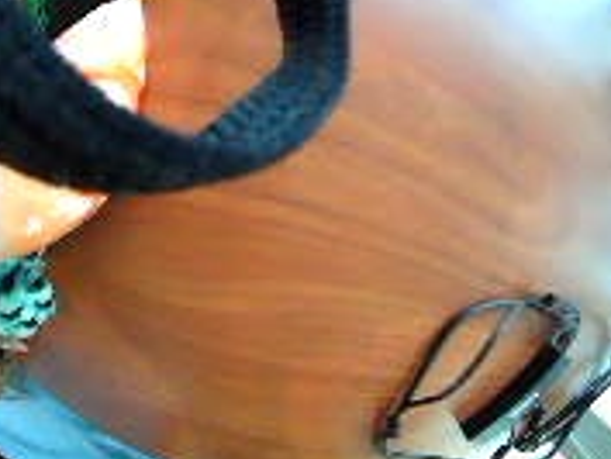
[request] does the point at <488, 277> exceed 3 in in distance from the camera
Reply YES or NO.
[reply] YES.
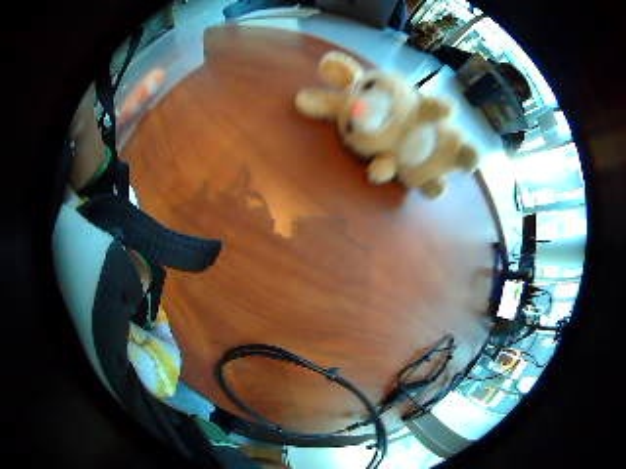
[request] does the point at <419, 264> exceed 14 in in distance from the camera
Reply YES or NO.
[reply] NO.
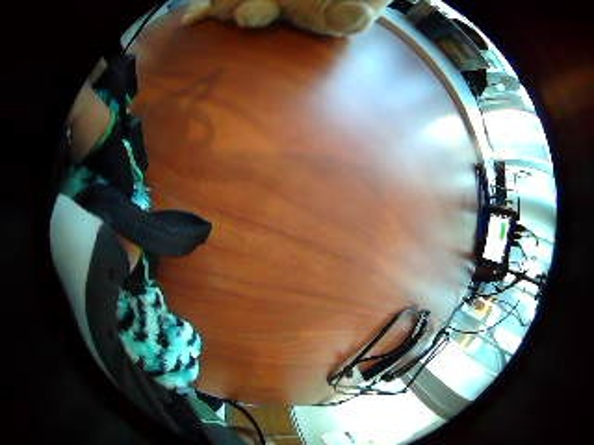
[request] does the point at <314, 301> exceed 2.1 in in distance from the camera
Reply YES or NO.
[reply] YES.
